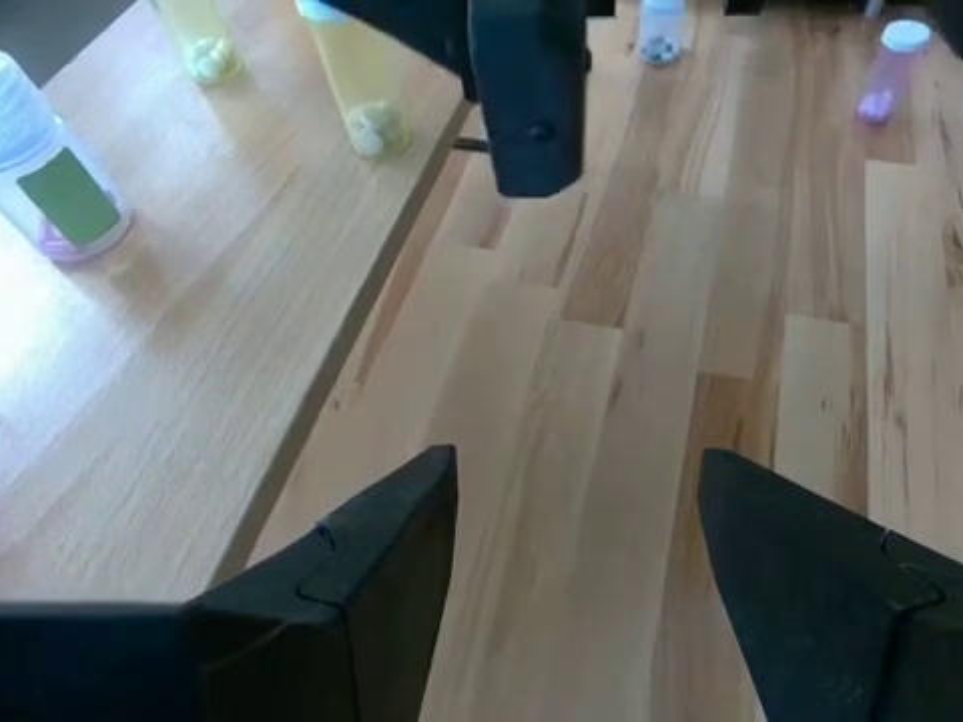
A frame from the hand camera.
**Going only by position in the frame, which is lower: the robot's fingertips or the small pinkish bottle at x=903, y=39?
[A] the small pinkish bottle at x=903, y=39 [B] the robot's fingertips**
B

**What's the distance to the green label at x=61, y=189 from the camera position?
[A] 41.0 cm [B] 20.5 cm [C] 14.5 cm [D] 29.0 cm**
B

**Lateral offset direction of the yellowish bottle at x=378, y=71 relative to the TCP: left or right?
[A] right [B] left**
B

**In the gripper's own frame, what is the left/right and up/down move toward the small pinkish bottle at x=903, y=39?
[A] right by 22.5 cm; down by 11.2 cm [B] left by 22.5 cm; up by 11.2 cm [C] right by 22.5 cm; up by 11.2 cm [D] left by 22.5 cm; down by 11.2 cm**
C

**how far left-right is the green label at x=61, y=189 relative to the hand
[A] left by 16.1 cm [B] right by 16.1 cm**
A

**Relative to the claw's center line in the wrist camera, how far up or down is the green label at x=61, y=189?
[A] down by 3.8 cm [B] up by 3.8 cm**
B

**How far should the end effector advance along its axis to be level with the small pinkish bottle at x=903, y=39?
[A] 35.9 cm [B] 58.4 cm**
A

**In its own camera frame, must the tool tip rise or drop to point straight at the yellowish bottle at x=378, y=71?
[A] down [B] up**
B

